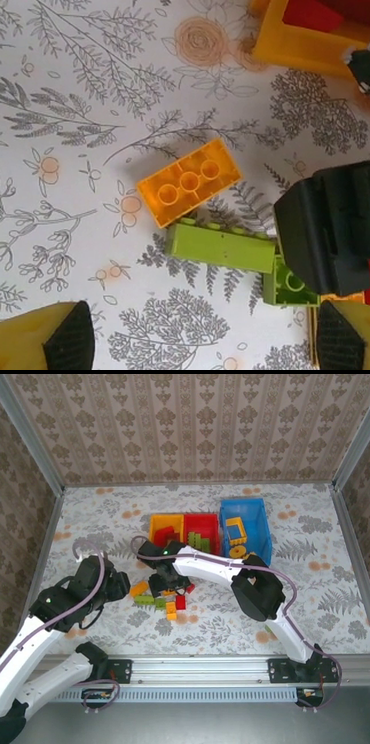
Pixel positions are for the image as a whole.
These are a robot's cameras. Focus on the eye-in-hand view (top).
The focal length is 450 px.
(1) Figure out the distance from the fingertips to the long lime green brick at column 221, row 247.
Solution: 7.0 inches
